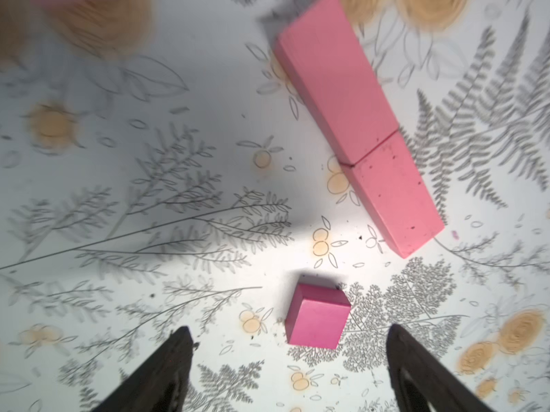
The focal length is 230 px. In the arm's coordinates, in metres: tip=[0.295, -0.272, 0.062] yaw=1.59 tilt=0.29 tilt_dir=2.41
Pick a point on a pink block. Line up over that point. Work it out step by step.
Pink block: pixel (318, 312)
Where the gripper would land: (271, 278)
Error right in the picture ≈ 0.024 m
Error up in the picture ≈ -0.014 m
Picture right, in the arm's axes = (cos(yaw), sin(yaw)) = (cos(1.59), sin(1.59)) = (-0.019, 1.000)
Picture up, in the arm's axes = (-sin(yaw), cos(yaw)) = (-1.000, -0.019)
Move = error right · picture right + error up · picture up = 0.024 · (-0.019, 1.000) + (-0.014) · (-1.000, -0.019) = (0.014, 0.024) m
Target = tip + move = (0.295, -0.272) + (0.014, 0.024) = (0.309, -0.248) m
Length of the move = √(0.014² + 0.024²) = 0.028 m
Already lined up (within 0.02 m)? 0.028 ≥ 0.02, so no
